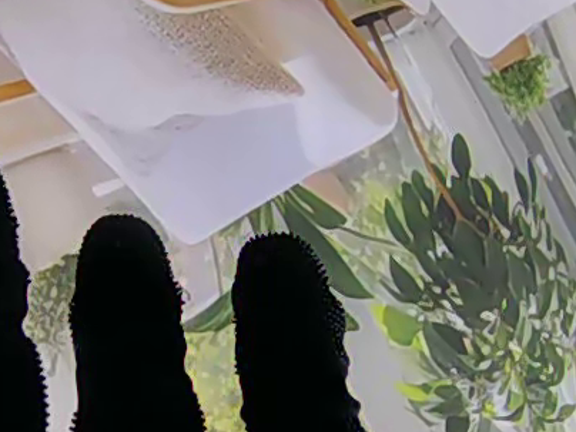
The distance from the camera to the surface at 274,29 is 27.0 inches.
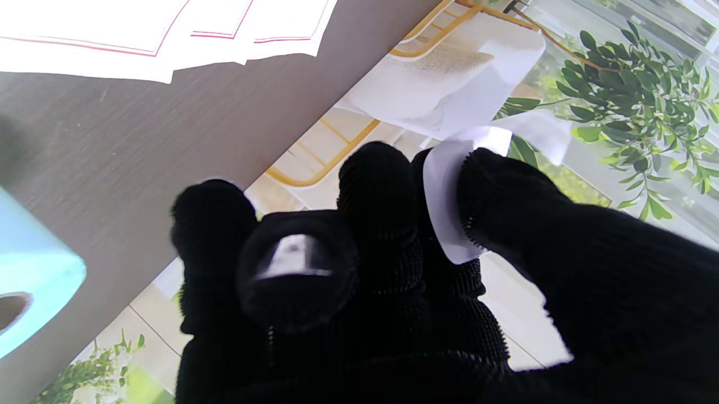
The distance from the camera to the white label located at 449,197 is 3.7 inches.
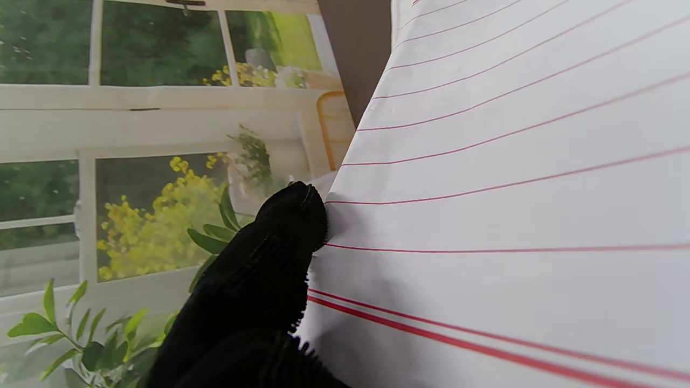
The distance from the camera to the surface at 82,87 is 17.4 inches.
